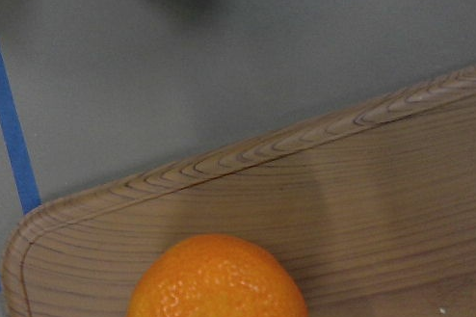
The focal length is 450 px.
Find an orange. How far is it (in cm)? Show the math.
Position in the image: (217, 290)
Edge pixels: (134, 290), (299, 290)
Size in pixels = 299 − 134 = 165 px
Physical size ≈ 6.2 cm
Distance from the camera = focal length × physical size ÷ size in pixels = 450 × 6.2 ÷ 165 = 16.9 cm
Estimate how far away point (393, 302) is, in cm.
20.3
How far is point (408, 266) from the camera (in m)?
0.206
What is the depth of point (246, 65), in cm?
23.9
